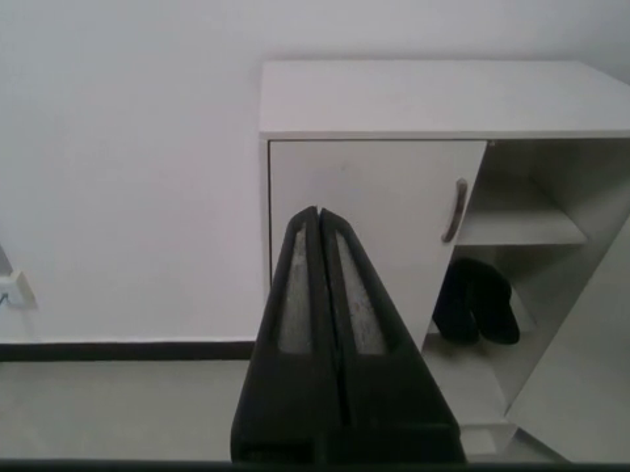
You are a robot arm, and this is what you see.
From the camera, how far is the spot at (x=215, y=303) (mm)? Digits only.
Answer:
1132
From the camera, how far is the spot at (x=89, y=155) (mm)? Digits only.
Answer:
835
From the camera, how far is the spot at (x=206, y=429) (mm)? Digits only.
Answer:
1101
From the camera, how far is the spot at (x=137, y=127) (mm)? Digits only.
Answer:
813
From the camera, how far is the spot at (x=549, y=338) (mm)? Digits only.
Answer:
859
From the camera, how far is the spot at (x=20, y=146) (mm)? Digits only.
Answer:
808
Not the pixel distance, the real one: how far is the spot at (x=549, y=338) from the spot at (x=206, y=429) (mm)? Digits only.
Answer:
836
If you stretched a string from the spot at (x=137, y=127) straight to the spot at (x=130, y=133), how long would it be (mm)? Digits only.
Answer:
18
